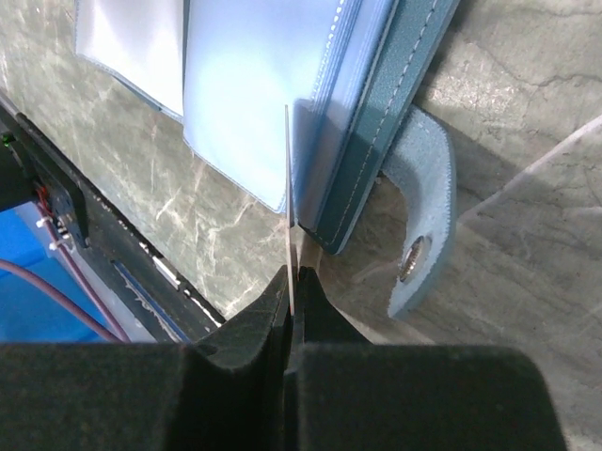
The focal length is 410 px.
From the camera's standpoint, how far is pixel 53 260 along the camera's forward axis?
1.769 feet

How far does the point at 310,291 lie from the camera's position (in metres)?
0.113

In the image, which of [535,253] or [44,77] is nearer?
[535,253]

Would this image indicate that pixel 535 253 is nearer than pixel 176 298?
Yes

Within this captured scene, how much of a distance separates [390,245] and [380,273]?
1.3cm

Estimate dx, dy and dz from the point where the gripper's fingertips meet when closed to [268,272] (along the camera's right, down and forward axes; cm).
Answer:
(-1.4, 0.4, 4.1)

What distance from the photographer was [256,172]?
0.146 meters

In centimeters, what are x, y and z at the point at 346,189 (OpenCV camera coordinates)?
(1.4, -1.1, 12.4)

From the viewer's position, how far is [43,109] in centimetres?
32.1

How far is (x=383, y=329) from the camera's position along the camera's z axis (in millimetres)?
150

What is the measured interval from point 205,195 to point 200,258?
0.051m

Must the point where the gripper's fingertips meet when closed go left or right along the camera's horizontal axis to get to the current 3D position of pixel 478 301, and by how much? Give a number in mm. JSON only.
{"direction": "right", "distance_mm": 52}

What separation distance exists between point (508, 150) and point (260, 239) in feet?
0.374

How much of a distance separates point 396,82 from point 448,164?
2.4 cm

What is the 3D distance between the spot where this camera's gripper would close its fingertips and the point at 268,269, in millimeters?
42

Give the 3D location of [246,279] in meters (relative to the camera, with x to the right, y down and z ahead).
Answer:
(-0.027, 0.027, 0.207)

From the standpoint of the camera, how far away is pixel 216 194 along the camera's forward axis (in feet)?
0.629

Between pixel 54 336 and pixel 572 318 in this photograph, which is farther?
pixel 54 336

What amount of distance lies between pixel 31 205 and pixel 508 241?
0.549 metres

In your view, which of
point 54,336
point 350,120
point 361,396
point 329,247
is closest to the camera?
point 361,396

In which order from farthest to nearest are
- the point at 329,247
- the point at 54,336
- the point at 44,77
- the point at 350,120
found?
the point at 54,336
the point at 44,77
the point at 329,247
the point at 350,120

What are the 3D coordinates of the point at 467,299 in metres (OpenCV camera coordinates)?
(0.049, 0.021, 0.117)

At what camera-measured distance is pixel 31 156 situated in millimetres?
364

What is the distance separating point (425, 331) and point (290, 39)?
0.100 metres

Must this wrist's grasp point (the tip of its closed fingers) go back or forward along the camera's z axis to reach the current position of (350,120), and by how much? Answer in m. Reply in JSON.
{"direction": "back", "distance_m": 0.039}

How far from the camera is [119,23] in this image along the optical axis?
162mm

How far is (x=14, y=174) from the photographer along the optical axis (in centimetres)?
36.9
